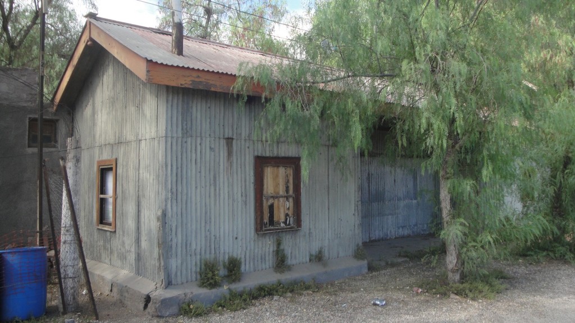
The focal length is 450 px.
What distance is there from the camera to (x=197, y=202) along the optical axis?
659cm

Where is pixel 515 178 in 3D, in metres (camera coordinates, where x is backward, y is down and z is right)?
(-7.07, 0.26, 3.58)

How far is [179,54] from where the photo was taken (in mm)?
7148

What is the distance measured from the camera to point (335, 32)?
6.54 meters

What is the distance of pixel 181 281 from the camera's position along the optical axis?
20.9ft

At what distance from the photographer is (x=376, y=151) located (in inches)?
450

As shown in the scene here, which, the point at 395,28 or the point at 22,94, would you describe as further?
the point at 22,94

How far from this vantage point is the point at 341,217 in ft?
27.1

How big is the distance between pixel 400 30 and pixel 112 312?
18.9 feet

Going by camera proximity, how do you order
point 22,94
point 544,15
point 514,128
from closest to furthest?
point 514,128 < point 544,15 < point 22,94

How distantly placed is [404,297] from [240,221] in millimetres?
2757

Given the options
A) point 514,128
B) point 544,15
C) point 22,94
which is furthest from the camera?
point 22,94

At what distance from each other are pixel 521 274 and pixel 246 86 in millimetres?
6364

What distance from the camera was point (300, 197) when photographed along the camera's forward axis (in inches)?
302

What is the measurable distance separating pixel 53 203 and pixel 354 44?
25.4 feet

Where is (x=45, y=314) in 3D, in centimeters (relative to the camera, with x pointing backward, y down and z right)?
(-625, 213, -336)

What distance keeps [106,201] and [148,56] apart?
3303 mm

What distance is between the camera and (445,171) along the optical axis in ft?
22.8

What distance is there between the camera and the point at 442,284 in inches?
285

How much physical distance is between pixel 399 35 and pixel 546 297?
463 centimetres

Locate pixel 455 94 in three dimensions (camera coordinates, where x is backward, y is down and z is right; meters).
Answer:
(-6.16, -0.92, 2.30)

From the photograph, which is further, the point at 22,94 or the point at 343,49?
the point at 22,94
